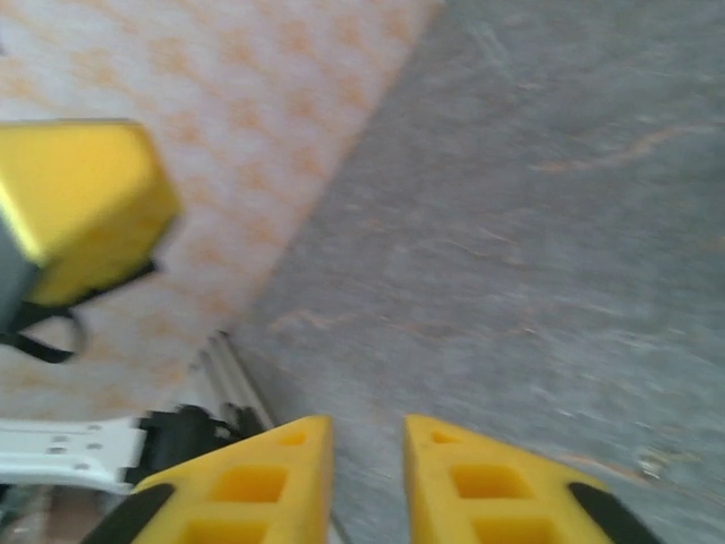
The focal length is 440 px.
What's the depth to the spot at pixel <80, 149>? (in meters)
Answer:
around 0.110 m
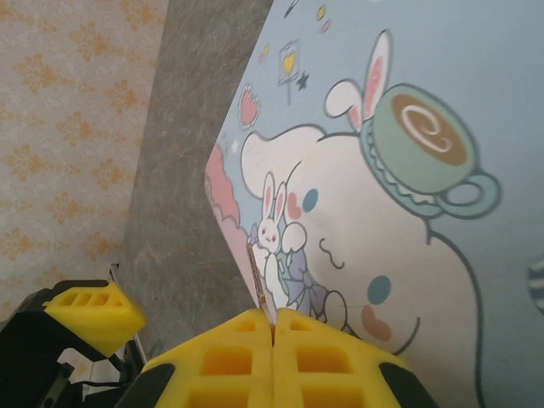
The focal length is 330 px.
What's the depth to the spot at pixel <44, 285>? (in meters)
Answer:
around 0.602 m
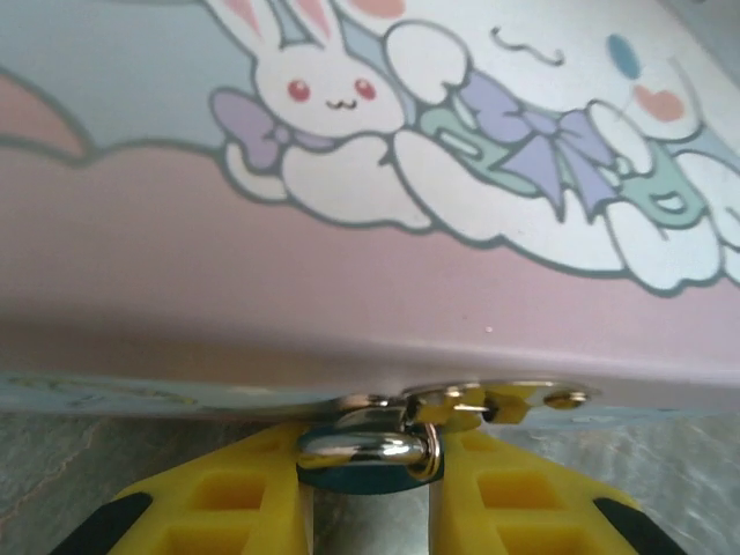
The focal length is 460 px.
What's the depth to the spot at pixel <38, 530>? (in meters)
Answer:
around 0.086 m
